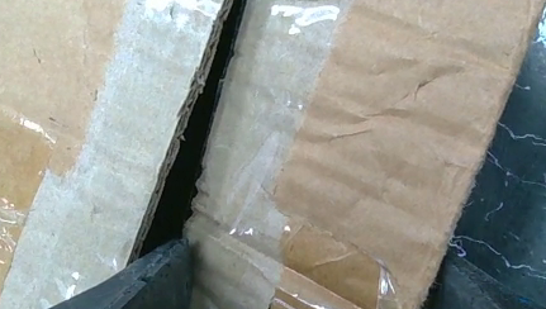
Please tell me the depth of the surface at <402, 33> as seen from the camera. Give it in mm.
About 120 millimetres.

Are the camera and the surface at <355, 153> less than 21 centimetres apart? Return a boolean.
True

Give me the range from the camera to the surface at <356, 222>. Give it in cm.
About 12.3 centimetres.

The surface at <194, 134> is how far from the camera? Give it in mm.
About 140 millimetres.

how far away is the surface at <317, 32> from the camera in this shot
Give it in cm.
About 12.7 centimetres.

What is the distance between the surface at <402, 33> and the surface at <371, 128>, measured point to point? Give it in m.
About 0.022 metres.

